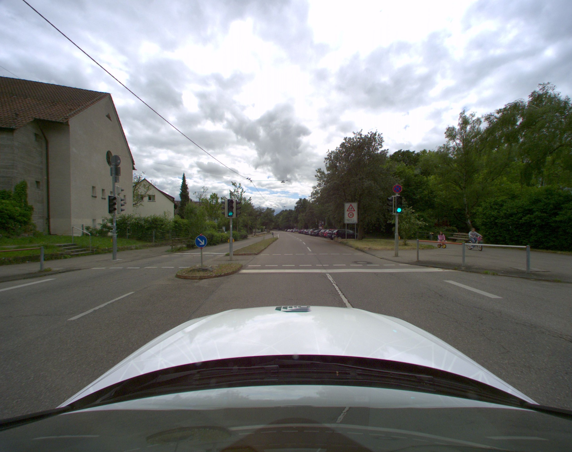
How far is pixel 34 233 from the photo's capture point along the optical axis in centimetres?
1265

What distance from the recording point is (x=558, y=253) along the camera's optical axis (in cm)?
1064

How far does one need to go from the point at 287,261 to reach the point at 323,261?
1667 mm

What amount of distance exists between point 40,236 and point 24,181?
4.18 m

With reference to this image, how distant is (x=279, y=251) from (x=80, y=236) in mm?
13782

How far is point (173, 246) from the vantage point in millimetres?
18004

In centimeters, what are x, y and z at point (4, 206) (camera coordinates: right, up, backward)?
(-1513, 98, -1133)

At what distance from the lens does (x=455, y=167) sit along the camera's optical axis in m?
26.4

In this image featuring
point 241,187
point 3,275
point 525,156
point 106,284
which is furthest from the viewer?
point 241,187

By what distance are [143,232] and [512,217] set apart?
26484 millimetres

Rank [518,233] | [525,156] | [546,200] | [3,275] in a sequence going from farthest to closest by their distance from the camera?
[525,156] > [518,233] > [546,200] > [3,275]

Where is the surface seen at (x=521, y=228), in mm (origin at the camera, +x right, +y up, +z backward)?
(14687, -227, -13601)

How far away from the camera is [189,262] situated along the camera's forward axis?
10.2 metres

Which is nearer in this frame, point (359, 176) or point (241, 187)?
point (359, 176)

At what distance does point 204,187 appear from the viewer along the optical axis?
49.0 m

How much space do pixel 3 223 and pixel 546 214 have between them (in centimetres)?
2980

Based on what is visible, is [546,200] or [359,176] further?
[359,176]

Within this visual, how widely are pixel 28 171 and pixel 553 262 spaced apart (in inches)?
1119

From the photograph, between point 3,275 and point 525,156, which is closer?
point 3,275

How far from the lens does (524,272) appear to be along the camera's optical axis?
6.91 meters

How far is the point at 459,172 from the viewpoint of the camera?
22984 mm

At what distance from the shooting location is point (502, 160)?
2433 centimetres

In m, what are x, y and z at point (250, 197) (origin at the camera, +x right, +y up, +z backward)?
(-5.64, 3.82, -30.59)
